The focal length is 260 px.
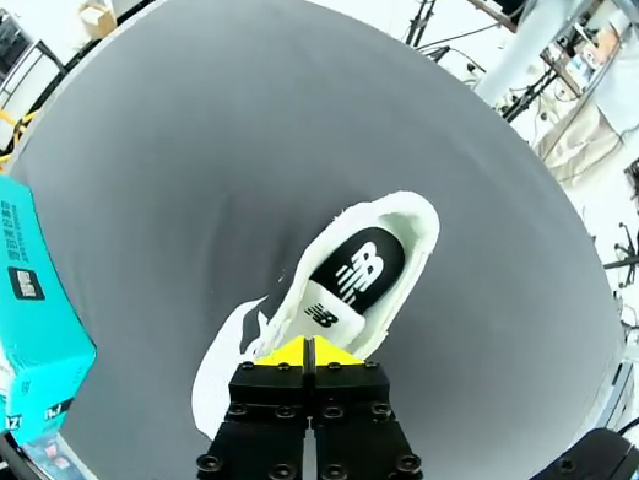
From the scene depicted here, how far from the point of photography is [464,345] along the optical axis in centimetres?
25.8

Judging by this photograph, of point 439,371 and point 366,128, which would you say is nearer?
point 439,371

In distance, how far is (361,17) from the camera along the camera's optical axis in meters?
1.344

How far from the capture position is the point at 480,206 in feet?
0.951

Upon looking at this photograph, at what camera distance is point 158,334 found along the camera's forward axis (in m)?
0.242

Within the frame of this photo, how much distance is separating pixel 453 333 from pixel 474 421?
0.489 ft

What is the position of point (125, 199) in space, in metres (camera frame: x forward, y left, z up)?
(0.268, 0.254, 0.053)

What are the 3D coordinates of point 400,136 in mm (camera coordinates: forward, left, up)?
(300, -104, 130)

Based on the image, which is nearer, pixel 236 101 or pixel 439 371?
pixel 439 371

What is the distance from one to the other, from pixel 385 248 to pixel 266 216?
0.421 ft

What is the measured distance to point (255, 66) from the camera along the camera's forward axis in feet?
1.028

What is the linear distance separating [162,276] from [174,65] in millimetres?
349

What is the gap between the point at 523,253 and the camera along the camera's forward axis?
11.14 inches

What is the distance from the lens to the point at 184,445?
21.5cm

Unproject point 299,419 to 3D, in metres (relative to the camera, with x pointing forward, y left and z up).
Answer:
(0.062, 0.005, -0.052)

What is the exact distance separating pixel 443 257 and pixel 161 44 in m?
0.606

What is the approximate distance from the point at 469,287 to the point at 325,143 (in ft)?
0.802

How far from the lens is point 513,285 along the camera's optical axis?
0.274 m

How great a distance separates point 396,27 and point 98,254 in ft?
6.821

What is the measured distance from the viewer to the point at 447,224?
0.283 m

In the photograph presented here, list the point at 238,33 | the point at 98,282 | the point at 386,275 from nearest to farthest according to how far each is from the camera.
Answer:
the point at 386,275
the point at 98,282
the point at 238,33

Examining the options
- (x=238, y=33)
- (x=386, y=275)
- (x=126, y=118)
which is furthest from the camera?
(x=238, y=33)

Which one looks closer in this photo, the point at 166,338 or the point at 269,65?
the point at 166,338
